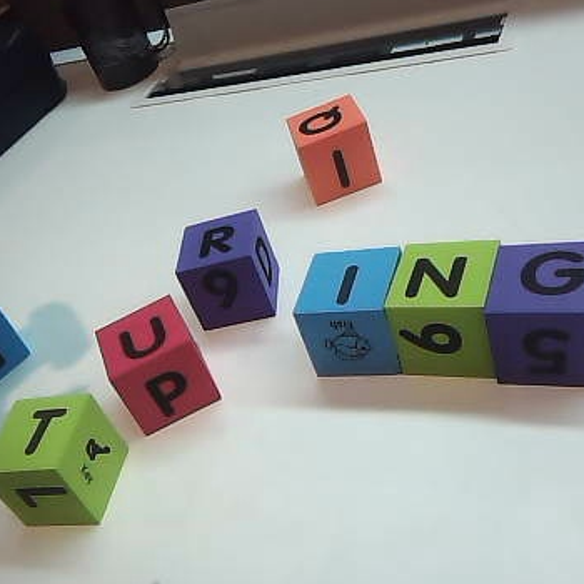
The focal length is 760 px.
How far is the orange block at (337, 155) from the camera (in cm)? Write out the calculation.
True size ≈ 6.9 cm
Opposite edges: (319, 105), (351, 191)
Size in the image = √((351 − 319)² + (191 − 105)²) = 92 px
Depth = focal length × true size / size in the image = 760 × 6.9 / 92 = 57.0 cm
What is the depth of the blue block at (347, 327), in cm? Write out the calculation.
True size ≈ 7.0 cm
Opposite edges: (347, 251), (347, 374)
Size in the image = 374 − 251 = 123 px
Depth = focal length × true size / size in the image = 760 × 7.0 / 123 = 43.3 cm
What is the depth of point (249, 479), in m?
0.400
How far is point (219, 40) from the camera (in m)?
0.847
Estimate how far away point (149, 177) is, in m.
0.698
